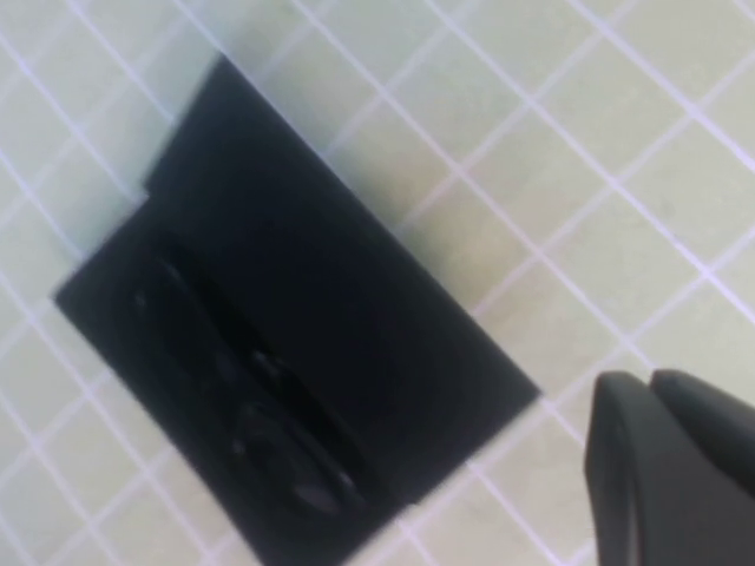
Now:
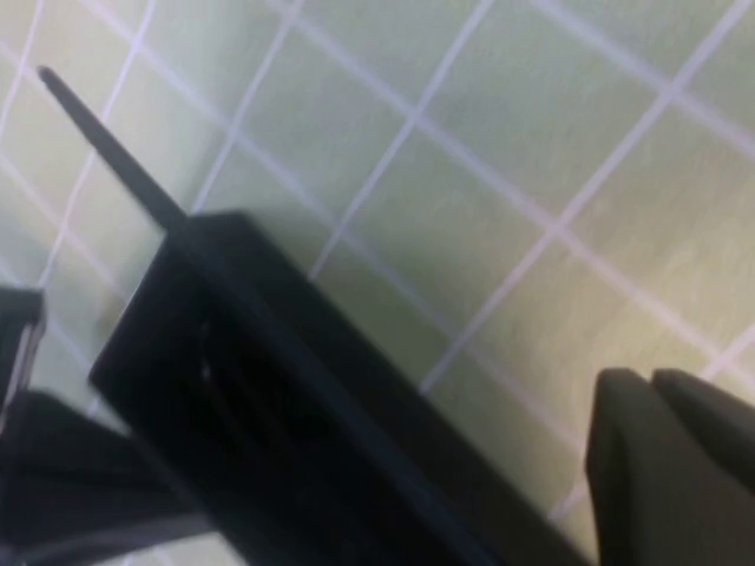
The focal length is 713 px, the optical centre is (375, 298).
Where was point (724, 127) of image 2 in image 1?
[488, 199]
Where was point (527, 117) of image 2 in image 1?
[389, 175]
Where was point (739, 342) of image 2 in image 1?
[482, 312]
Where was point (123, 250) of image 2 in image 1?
[78, 212]
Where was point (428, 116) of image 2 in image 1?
[331, 162]
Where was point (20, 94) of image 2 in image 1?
[15, 86]
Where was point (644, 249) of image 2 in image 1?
[441, 256]
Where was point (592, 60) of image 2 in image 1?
[428, 152]
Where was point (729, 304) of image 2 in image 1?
[479, 291]
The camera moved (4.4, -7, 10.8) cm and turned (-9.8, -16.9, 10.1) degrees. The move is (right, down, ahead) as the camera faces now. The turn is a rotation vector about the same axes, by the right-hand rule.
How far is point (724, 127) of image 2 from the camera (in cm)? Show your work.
Same point in image 1: (488, 199)
Lens distortion: small
Corrected for the turn = (488, 199) rotated by (9.8, 16.9, -10.1) degrees = (697, 12)
Parallax in y = 12 - 127 = -115 px
Pixels from centre = 12 - 298 = -286 px
Depth = (focal length × move down - pixels from centre × move ahead) / parallax = (713 × (-7) - (-286) × 10.8) / (-115) = (-4991 - (-3088.8)) / (-115) = -1902.2 / (-115) = 16.5 cm
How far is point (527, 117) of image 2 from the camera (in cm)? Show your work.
Same point in image 1: (389, 175)
Lens distortion: small
Corrected for the turn = (389, 175) rotated by (9.8, 16.9, -10.1) degrees = (576, 14)
Parallax in y = 14 - 117 = -103 px
Pixels from centre = 14 - 298 = -284 px
Depth = (focal length × move down - pixels from centre × move ahead) / parallax = (713 × (-7) - (-284) × 10.8) / (-103) = (-4991 - (-3067.2)) / (-103) = -1923.8 / (-103) = 18.7 cm
